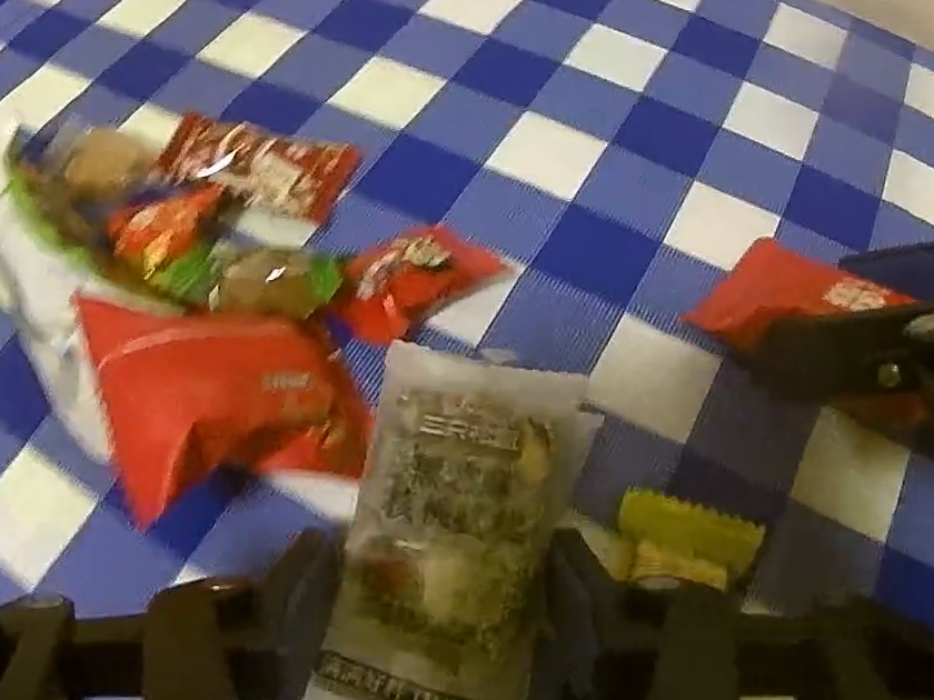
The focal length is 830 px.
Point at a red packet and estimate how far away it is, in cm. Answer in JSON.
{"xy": [418, 271], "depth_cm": 20.9}
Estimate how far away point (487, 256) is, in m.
0.212
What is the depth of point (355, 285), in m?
0.211
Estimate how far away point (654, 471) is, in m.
0.181
